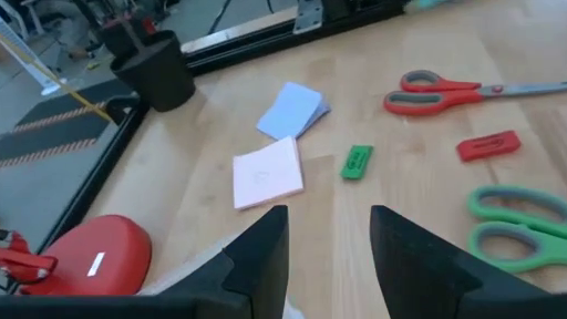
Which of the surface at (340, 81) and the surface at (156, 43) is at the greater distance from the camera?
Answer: the surface at (156, 43)
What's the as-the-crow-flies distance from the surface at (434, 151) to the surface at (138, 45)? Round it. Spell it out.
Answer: forty-eight centimetres
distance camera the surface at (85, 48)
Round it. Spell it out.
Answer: four hundred thirty centimetres
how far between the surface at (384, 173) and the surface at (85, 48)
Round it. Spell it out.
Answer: four hundred eighty-three centimetres
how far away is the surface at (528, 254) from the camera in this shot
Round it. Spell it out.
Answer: twenty-four centimetres
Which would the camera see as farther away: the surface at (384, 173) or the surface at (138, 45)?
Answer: the surface at (138, 45)
